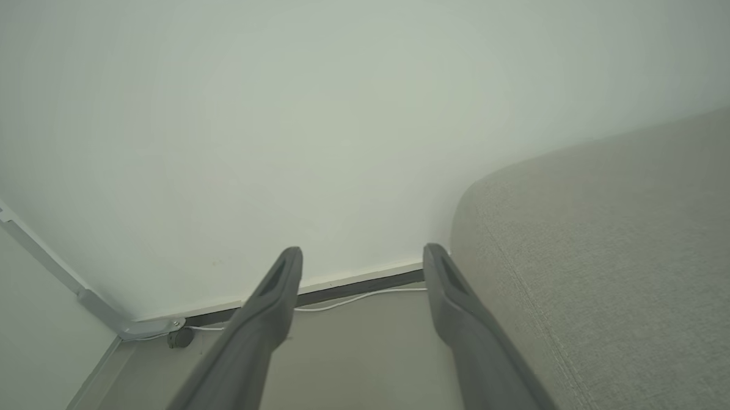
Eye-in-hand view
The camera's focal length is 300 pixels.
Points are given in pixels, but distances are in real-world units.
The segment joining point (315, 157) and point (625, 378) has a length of 54 cm.
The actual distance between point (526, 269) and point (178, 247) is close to 76 cm.
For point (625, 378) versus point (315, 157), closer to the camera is point (625, 378).
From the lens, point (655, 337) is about 20 cm away.
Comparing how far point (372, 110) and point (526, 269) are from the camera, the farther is point (372, 110).
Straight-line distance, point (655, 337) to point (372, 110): 49 cm.
